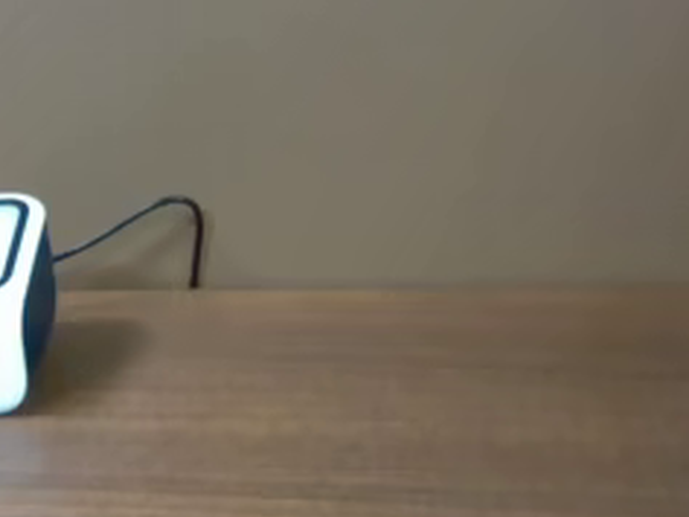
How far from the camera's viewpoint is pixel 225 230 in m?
0.62

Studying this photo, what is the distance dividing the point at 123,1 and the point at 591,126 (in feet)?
0.95

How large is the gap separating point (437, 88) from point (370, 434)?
225mm

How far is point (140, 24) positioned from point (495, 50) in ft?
0.69

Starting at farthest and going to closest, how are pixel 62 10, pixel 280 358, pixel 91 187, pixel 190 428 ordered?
pixel 91 187
pixel 62 10
pixel 280 358
pixel 190 428

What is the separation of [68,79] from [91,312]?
14.8cm

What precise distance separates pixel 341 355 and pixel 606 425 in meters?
0.15

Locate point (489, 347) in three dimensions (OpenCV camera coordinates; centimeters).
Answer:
(8.1, 5.1, 54.3)

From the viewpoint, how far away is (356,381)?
0.51 metres

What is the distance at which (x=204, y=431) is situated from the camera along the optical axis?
1.531ft

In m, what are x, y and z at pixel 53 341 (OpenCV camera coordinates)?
(-0.178, 0.051, 0.562)

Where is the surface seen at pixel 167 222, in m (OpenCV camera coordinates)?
(-0.118, -0.023, 0.619)

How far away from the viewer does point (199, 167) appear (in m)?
0.60

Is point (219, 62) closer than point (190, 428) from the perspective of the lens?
No

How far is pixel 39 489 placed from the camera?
42.1 cm

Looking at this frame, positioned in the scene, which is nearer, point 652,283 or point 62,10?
point 62,10

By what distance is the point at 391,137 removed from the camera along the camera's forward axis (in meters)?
0.59

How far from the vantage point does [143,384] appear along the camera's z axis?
513mm

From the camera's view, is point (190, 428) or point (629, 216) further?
point (629, 216)

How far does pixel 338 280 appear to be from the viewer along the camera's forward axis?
0.63 metres

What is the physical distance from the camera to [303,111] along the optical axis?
58.8cm

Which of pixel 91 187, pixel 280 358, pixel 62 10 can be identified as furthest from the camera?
pixel 91 187

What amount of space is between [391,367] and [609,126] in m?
0.20
